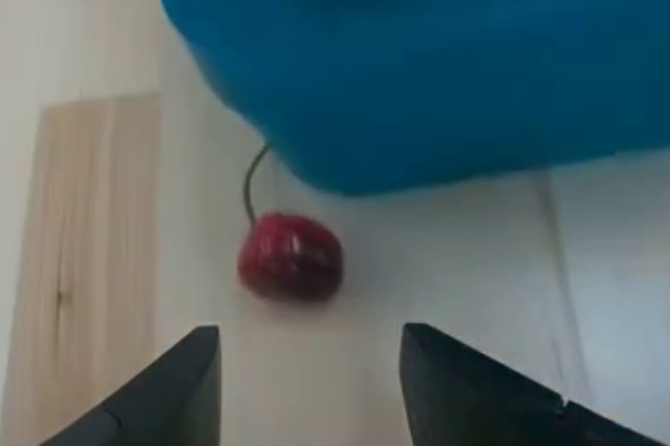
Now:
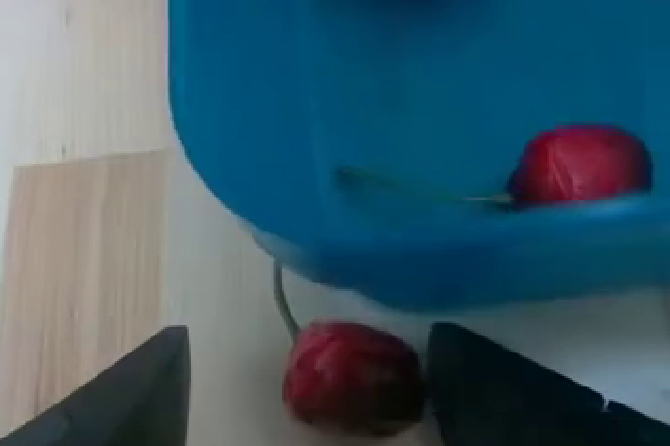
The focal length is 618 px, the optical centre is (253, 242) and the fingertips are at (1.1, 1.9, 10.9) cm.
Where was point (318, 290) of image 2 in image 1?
[275, 191]
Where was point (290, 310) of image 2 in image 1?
[251, 203]
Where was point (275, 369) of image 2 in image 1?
[240, 253]
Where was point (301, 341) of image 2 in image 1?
[257, 230]
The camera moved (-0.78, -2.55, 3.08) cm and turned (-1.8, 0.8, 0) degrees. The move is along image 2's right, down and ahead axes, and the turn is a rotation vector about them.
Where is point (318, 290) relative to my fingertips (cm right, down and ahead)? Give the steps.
Match in image 1: (275, 191)
Lens distortion: small
Corrected for the turn = (275, 191) rotated by (1.8, -0.8, 0) degrees = (266, 171)
Disparity in y = 171 − 290 = -119 px
Pixels from centre = 171 − 242 = -71 px
Depth = (focal length × move down − pixels from centre × move ahead) / disparity = (618 × (-2.55) − (-71) × 3.08) / (-119) = (-1575.9 − (-218.68)) / (-119) = -1357.22 / (-119) = 11.4 cm
Right of the camera = (x − centre x) × depth / focal length = (318 − 253) × 11.4 / 618 = 1.2 cm
Down from the camera = (y − centre y) × depth / focal length = (290 − 242) × 11.4 / 618 = 0.9 cm
Offset = (right, down, depth) − fingertips = (1.2, 0.9, 11.4) − (1.1, 1.9, 10.9) = (0.1, -1.0, 0.5) cm
Between the fingers? maybe
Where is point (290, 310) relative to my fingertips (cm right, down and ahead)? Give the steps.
Match in image 1: (251, 203)
Lens distortion: small
Corrected for the turn = (251, 203) rotated by (1.8, -0.8, 0) degrees = (242, 183)
Disparity in y = 183 − 310 = -127 px
Pixels from centre = 183 − 242 = -59 px
Depth = (focal length × move down − pixels from centre × move ahead) / disparity = (618 × (-2.55) − (-59) × 3.08) / (-127) = (-1575.9 − (-181.72)) / (-127) = -1394.18 / (-127) = 11.0 cm
Right of the camera = (x − centre x) × depth / focal length = (290 − 253) × 11.0 / 618 = 0.7 cm
Down from the camera = (y − centre y) × depth / focal length = (310 − 242) × 11.0 / 618 = 1.2 cm
Offset = (right, down, depth) − fingertips = (0.7, 1.2, 11.0) − (1.1, 1.9, 10.9) = (-0.4, -0.7, 0.1) cm
Between the fingers? yes
